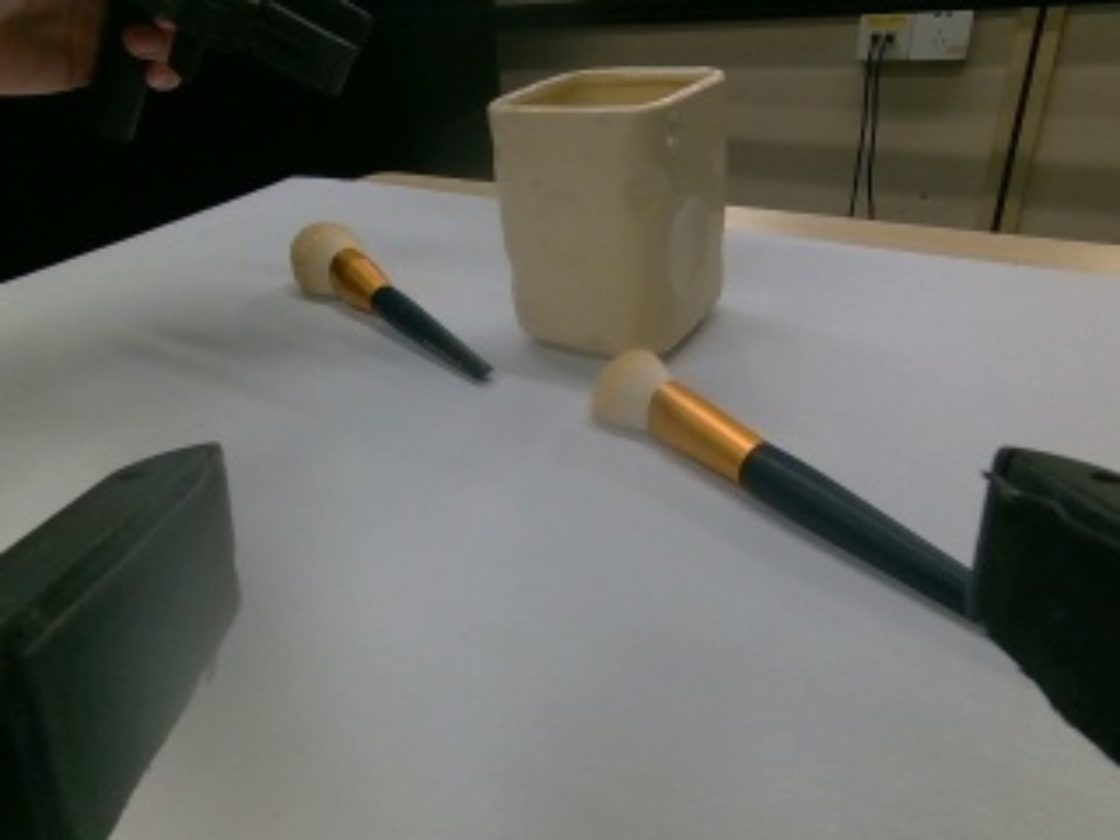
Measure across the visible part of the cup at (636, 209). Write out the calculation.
True span ≈ 9.5 cm
Opposite edges: (503, 216), (723, 206)
Span in the image = √((723 − 503)² + (216 − 206)²) = 220 px
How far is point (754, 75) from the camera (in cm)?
144.6
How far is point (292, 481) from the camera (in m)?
0.293
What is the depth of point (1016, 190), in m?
1.308
